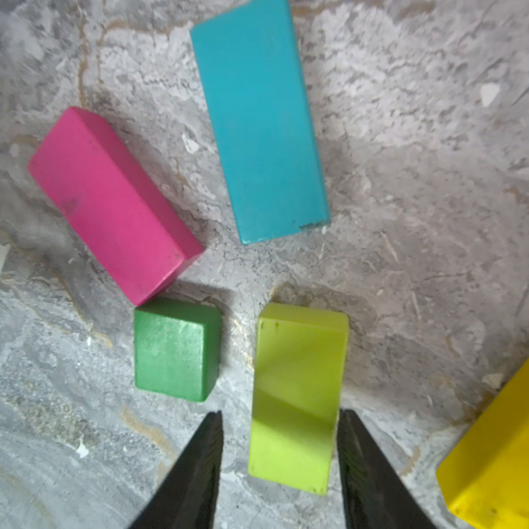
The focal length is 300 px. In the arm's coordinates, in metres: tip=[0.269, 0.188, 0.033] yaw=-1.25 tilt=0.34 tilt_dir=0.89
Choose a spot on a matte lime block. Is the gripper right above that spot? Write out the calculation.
Matte lime block: pixel (301, 344)
Going straight down, the gripper lands at: (287, 424)
Offset right in the image ≈ 0.003 m
Offset up in the image ≈ 0.026 m
Image right, in the arm's axes = (cos(yaw), sin(yaw)) = (cos(-1.25), sin(-1.25)) = (0.315, -0.949)
Image up, in the arm's axes = (-sin(yaw), cos(yaw)) = (0.949, 0.315)
Move = offset right × image right + offset up × image up = 0.003 × (0.315, -0.949) + 0.026 × (0.949, 0.315) = (0.026, 0.005) m
Goal = tip + move = (0.269, 0.188) + (0.026, 0.005) = (0.295, 0.193) m
Length of the move = √(0.026² + 0.005²) = 0.026 m
Lined up (within 0.02 m)? 0.026 ≥ 0.02, so no
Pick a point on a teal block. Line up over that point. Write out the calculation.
Teal block: pixel (245, 42)
Going straight down, the gripper lands at: (287, 424)
Offset right in the image ≈ -0.014 m
Offset up in the image ≈ 0.108 m
Image right, in the arm's axes = (cos(yaw), sin(yaw)) = (cos(-1.25), sin(-1.25)) = (0.315, -0.949)
Image up, in the arm's axes = (-sin(yaw), cos(yaw)) = (0.949, 0.315)
Move = offset right × image right + offset up × image up = -0.014 × (0.315, -0.949) + 0.108 × (0.949, 0.315) = (0.098, 0.047) m
Goal = tip + move = (0.269, 0.188) + (0.098, 0.047) = (0.367, 0.235) m
Length of the move = √(0.098² + 0.047²) = 0.109 m
Lined up already (within 0.02 m)? 0.109 ≥ 0.02, so no
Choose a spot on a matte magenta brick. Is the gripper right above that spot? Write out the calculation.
Matte magenta brick: pixel (86, 169)
Going straight down, the gripper lands at: (287, 424)
Offset right in the image ≈ -0.071 m
Offset up in the image ≈ 0.076 m
Image right, in the arm's axes = (cos(yaw), sin(yaw)) = (cos(-1.25), sin(-1.25)) = (0.315, -0.949)
Image up, in the arm's axes = (-sin(yaw), cos(yaw)) = (0.949, 0.315)
Move = offset right × image right + offset up × image up = -0.071 × (0.315, -0.949) + 0.076 × (0.949, 0.315) = (0.050, 0.091) m
Goal = tip + move = (0.269, 0.188) + (0.050, 0.091) = (0.319, 0.279) m
Length of the move = √(0.050² + 0.091²) = 0.104 m
Lined up (within 0.02 m)? 0.104 ≥ 0.02, so no
